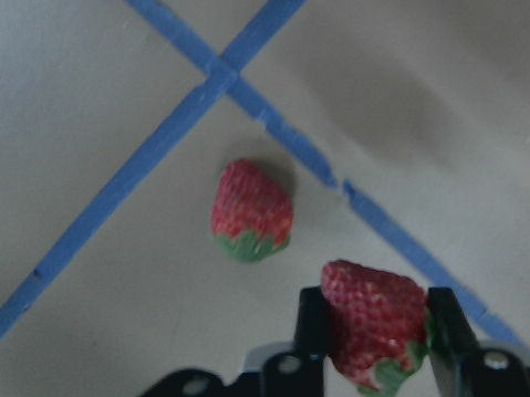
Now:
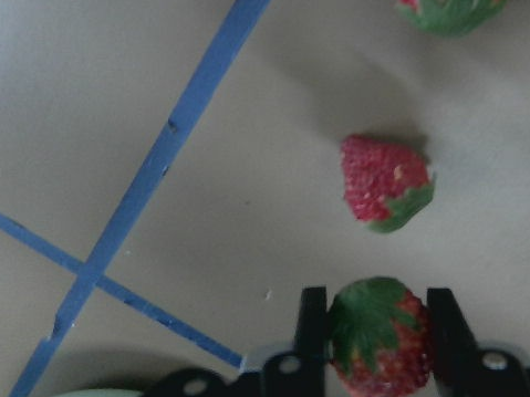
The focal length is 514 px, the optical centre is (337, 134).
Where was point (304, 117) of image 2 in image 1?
[147, 285]
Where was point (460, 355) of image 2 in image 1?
on the gripper
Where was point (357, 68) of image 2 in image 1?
[192, 256]
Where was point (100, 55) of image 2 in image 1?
out of view
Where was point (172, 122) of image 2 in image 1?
[36, 272]
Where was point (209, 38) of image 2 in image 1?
[75, 214]
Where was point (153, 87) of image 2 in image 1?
[24, 243]
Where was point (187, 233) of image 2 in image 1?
[39, 362]
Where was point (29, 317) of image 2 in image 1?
out of view
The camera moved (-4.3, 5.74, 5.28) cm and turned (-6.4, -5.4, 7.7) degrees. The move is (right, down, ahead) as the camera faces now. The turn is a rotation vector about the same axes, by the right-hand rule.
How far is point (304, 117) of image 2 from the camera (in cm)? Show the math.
Match in image 1: (147, 285)
Lens distortion: small
With the camera's turn undone = (147, 285) rotated by (6.4, 5.4, -7.7) degrees = (221, 241)
Shift in y = 241 - 117 = 124 px
Pixels from centre = 241 - 134 = 107 px
Depth = (focal length * move down - pixels from centre * move ahead) / shift = (514 * 5.74 - 107 * 5.28) / 124 = (2950.36 - 564.96) / 124 = 2385.4 / 124 = 19.2 cm
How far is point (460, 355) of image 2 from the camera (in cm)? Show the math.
Match in image 1: it moves with the camera, so can't triangulate
Depth by eye: about 11.8 cm
